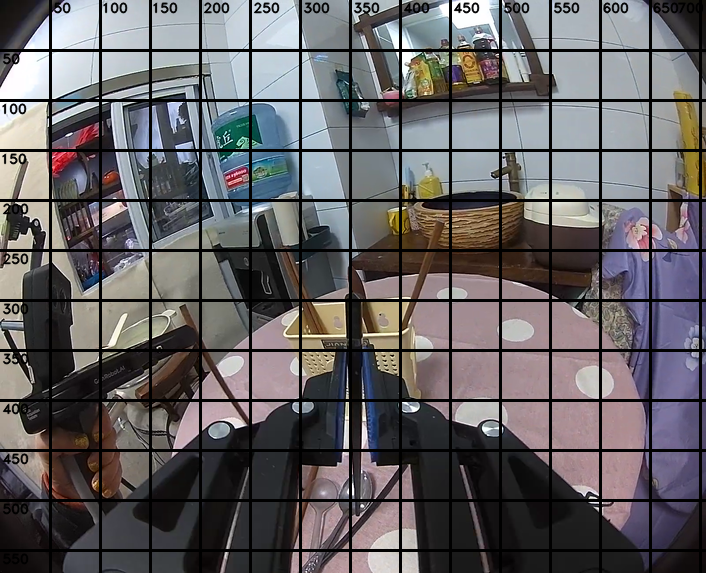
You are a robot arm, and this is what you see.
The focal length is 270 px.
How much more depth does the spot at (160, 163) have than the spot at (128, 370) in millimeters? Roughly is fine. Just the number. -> 746
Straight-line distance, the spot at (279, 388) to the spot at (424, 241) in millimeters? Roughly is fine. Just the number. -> 736
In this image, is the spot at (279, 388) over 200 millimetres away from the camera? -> yes
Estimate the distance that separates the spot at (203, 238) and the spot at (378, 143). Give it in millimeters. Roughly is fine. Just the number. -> 852
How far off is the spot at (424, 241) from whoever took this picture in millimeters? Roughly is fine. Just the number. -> 961
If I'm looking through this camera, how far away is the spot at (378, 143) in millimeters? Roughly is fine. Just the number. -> 1064
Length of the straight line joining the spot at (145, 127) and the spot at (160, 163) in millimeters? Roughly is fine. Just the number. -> 198
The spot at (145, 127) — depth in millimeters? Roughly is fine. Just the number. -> 757
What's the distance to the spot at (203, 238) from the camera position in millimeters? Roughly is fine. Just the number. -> 1006
